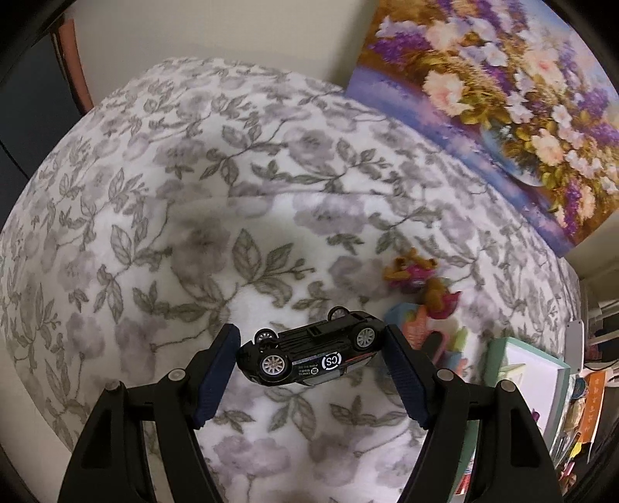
In camera coordinates, the point at (250, 236) has a depth of 22.0 centimeters.
In camera coordinates, the point at (183, 159) has a depth of 24.0 centimeters.
In camera coordinates, the point at (444, 197) has a depth of 28.0 centimeters.
In camera coordinates, the point at (465, 251) has a depth of 25.7 centimeters.
In camera coordinates, the point at (179, 308) has a depth of 18.7 centimeters.
In camera coordinates, the point at (424, 374) has a depth of 7.0 centimeters.
